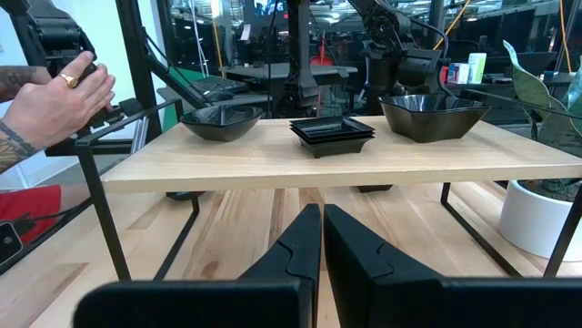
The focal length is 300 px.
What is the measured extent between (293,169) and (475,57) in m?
3.282

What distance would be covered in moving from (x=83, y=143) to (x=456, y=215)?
46.4cm

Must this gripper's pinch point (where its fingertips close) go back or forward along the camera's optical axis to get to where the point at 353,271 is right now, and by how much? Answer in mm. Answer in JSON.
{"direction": "back", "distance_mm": 41}

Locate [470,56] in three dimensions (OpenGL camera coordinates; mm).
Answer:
(1730, 1050, -2840)

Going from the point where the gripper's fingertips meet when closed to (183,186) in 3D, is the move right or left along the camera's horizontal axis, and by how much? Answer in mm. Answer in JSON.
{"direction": "left", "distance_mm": 98}

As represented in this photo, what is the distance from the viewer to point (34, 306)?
1.035 feet

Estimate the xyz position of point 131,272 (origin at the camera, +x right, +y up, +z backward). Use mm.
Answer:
(-197, -131, -357)

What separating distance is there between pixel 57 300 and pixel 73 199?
0.898ft

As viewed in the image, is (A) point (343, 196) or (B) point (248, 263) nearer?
(B) point (248, 263)

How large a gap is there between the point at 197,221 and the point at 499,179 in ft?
1.294

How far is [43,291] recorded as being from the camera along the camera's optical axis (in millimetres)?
336

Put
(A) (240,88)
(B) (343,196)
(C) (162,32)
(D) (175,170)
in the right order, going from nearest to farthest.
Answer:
1. (D) (175,170)
2. (B) (343,196)
3. (A) (240,88)
4. (C) (162,32)

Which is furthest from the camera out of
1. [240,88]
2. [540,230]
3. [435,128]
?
[240,88]

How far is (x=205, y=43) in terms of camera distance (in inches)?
123.40

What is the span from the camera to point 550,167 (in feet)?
0.775

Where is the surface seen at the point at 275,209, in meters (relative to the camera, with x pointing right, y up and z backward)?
(-0.029, -0.072, -0.486)

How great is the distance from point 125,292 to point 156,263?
1.269 feet

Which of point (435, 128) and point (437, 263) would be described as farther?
point (437, 263)

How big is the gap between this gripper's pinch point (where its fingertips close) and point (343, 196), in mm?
411

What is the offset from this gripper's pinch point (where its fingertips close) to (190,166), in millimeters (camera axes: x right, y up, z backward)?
(-100, 18, -148)

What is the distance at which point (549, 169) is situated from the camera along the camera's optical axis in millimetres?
237

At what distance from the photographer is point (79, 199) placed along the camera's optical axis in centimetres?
53.8

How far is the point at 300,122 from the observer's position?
0.305m

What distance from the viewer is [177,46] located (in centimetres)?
318.4

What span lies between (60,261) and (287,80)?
1.803ft

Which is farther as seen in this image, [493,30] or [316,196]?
[493,30]

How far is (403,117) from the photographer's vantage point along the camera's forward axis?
0.308 metres
